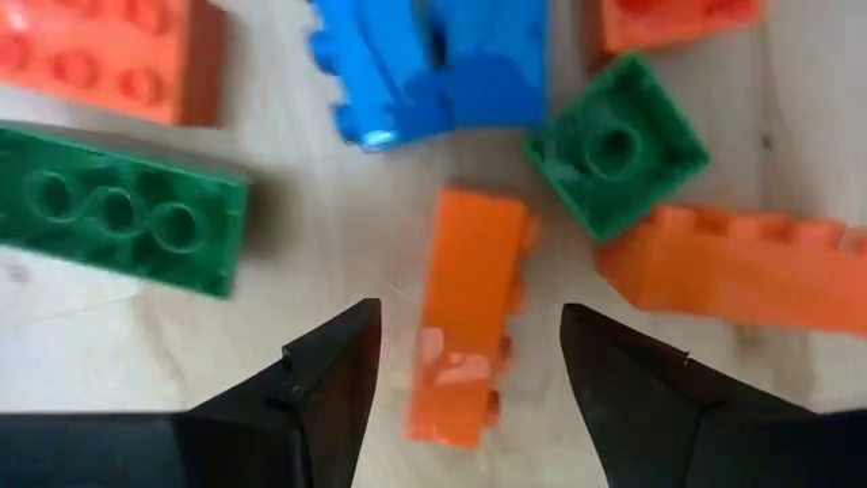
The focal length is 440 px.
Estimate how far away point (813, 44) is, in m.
0.112
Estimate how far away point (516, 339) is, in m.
0.138
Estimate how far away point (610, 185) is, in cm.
10.3
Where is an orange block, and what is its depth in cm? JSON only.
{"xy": [466, 332], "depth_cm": 10.3}
